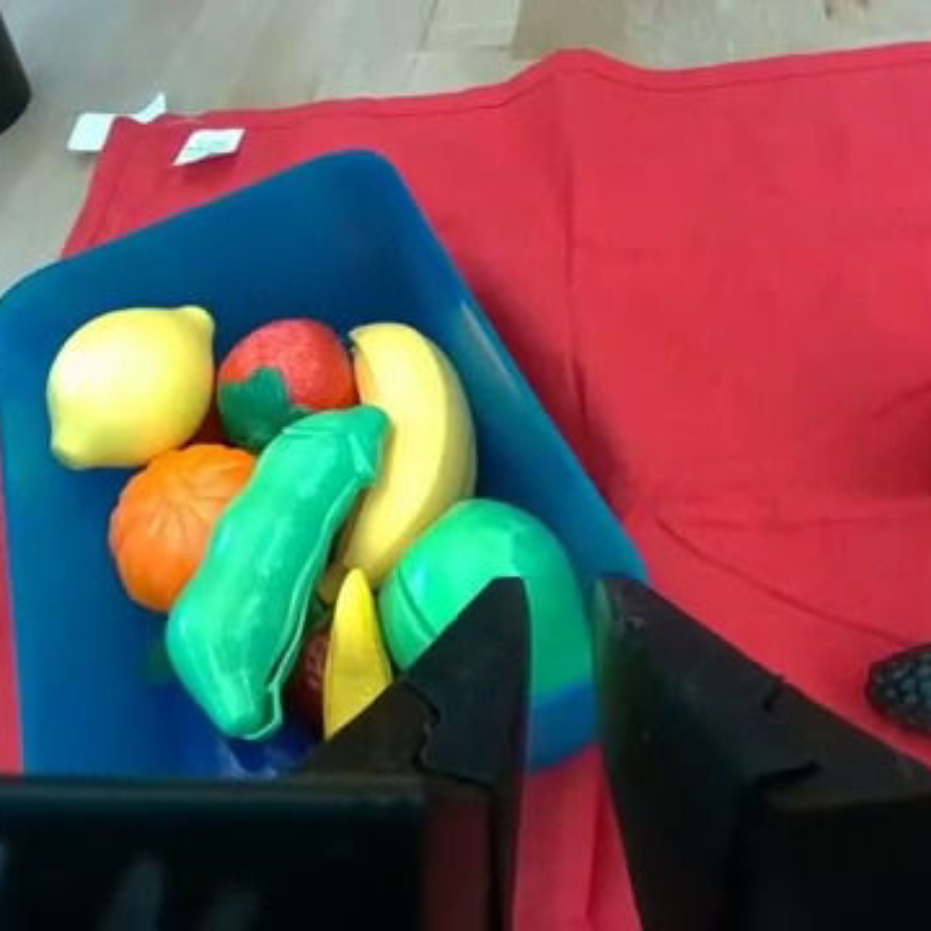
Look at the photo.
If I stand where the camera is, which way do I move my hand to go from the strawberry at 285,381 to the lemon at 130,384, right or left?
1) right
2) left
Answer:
2
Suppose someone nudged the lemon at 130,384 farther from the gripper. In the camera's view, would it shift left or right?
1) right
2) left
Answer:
2
